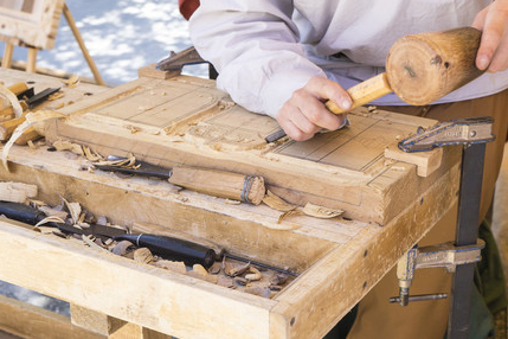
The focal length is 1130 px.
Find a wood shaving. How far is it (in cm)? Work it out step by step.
Pixel: (25, 127)
Edges: (1, 158), (51, 110)
Size in pixels = √((51 - 1)² + (158 - 110)²) = 69 px
True size ≈ 9.9 cm
Depth = focal length · true size / size in pixels = 1130 · 9.9 / 69 = 162.1 cm
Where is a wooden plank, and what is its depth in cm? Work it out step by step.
Pixel: (242, 144)
Edges: (68, 108), (416, 183)
Size in pixels = √((416 - 68)² + (183 - 108)²) = 356 px
True size ≈ 50.8 cm
Depth = focal length · true size / size in pixels = 1130 · 50.8 / 356 = 161.2 cm
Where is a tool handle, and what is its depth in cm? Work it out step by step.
Pixel: (173, 248)
Edges: (115, 237), (214, 258)
Size in pixels = √((214 - 115)² + (258 - 237)²) = 101 px
True size ≈ 13.3 cm
Depth = focal length · true size / size in pixels = 1130 · 13.3 / 101 = 148.8 cm
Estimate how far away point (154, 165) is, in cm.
159.5
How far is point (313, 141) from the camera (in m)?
1.597
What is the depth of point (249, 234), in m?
1.482
